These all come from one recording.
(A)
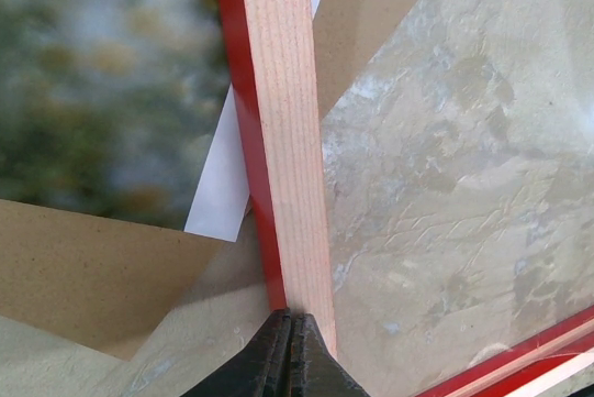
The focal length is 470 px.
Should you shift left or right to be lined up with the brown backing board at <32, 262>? left
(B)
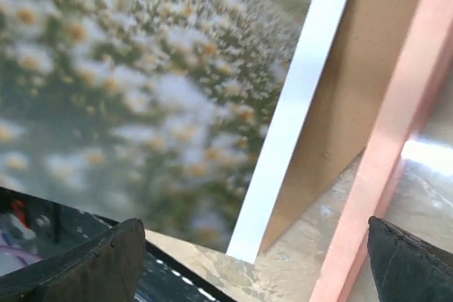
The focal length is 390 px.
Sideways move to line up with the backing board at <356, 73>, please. right by 2.1 in
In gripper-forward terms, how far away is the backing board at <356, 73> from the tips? 3.7 in
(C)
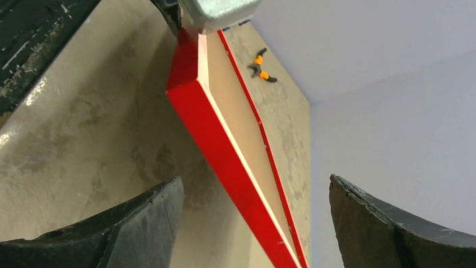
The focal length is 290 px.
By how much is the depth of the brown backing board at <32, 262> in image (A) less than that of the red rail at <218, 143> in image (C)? 2.2 in
